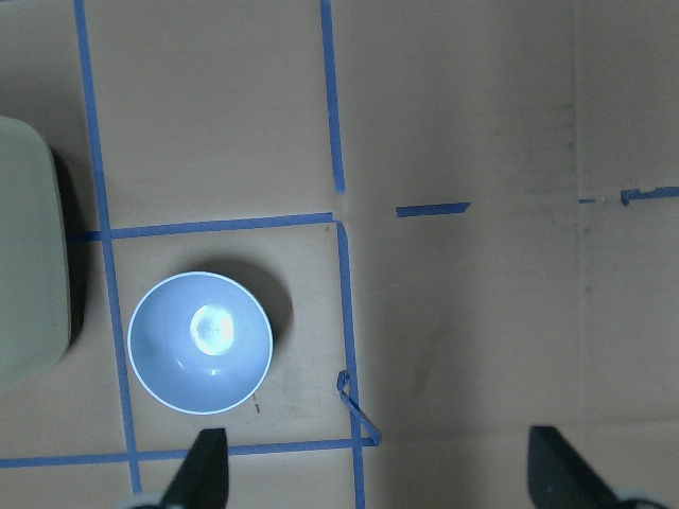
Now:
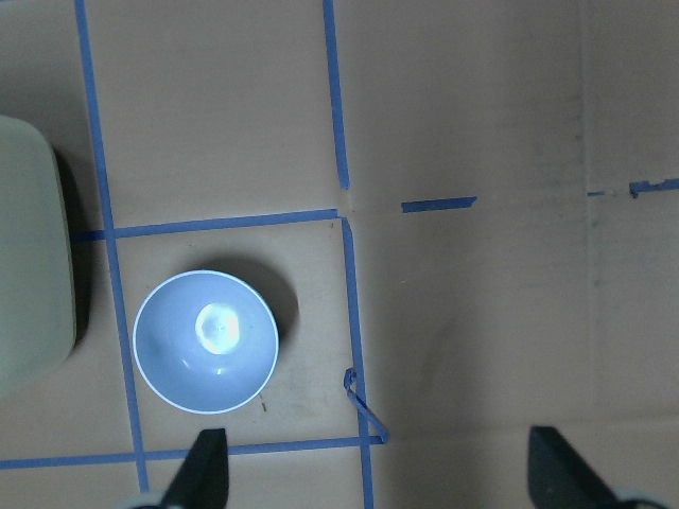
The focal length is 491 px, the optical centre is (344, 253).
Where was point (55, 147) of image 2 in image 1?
[53, 148]
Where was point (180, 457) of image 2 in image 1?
[174, 457]
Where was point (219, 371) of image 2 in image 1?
[213, 372]
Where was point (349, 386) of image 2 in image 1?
[342, 388]
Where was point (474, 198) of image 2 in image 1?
[468, 204]
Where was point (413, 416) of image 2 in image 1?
[405, 418]
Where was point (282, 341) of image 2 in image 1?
[276, 343]
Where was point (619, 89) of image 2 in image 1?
[611, 98]
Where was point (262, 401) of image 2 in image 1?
[255, 402]
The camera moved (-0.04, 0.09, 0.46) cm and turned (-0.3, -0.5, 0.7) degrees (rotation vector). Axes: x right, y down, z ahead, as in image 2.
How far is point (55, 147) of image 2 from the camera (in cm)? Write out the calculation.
In image 1: (53, 148)
Lens distortion: small
Corrected for the turn = (53, 148) rotated by (0.3, 0.5, -0.7) degrees = (57, 149)
Shift in x = 57 - 55 = 2 px, too small to triangulate
Depth by eye ≈ 48.8 cm
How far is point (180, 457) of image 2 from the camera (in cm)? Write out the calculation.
In image 1: (174, 457)
Lens distortion: small
Corrected for the turn = (174, 457) rotated by (0.3, 0.5, -0.7) degrees = (182, 455)
Shift in x = 182 - 180 = 2 px, too small to triangulate
Depth by eye ≈ 52.4 cm
